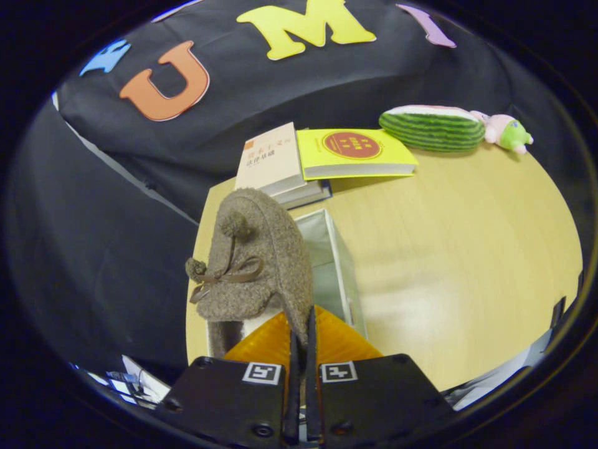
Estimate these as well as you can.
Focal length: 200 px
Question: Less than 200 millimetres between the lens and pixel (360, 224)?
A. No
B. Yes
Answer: A

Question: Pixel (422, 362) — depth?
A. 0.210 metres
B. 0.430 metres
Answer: A

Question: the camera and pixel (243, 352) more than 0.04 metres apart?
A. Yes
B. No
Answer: A

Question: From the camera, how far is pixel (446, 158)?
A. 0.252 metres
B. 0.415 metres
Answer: B

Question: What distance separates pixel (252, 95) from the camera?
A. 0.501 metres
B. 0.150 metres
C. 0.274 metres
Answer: A

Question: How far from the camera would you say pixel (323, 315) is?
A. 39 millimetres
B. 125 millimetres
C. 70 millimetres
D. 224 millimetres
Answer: B

